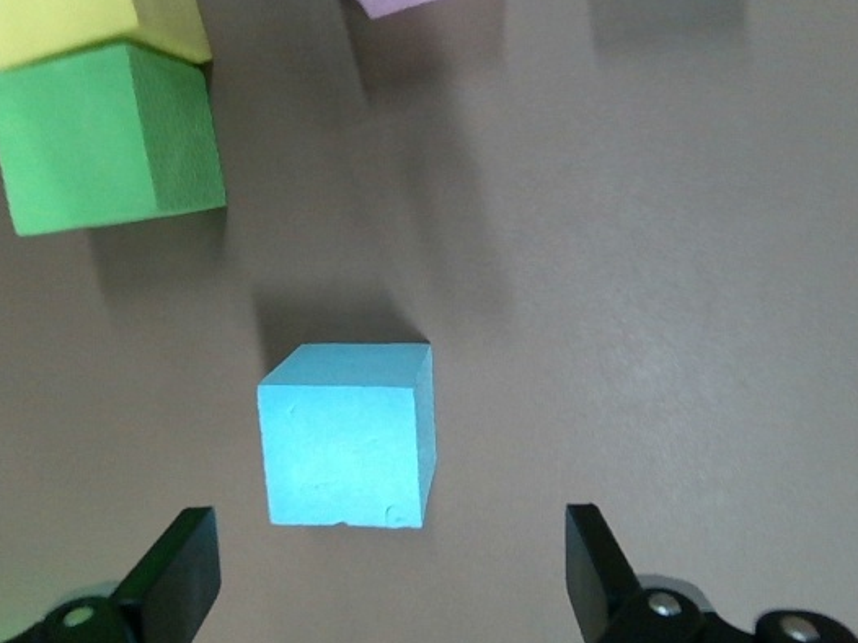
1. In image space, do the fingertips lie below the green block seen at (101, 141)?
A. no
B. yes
B.
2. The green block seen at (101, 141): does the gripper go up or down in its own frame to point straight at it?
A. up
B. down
A.
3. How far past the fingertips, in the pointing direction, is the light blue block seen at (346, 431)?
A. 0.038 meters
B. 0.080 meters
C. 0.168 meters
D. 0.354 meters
B.
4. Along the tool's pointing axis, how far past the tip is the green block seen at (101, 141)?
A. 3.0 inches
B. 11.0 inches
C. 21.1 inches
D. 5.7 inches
A.
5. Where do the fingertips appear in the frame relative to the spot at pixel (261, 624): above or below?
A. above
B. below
A.
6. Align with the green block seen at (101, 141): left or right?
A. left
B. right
A.
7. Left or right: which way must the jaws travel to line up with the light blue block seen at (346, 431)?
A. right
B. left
B.
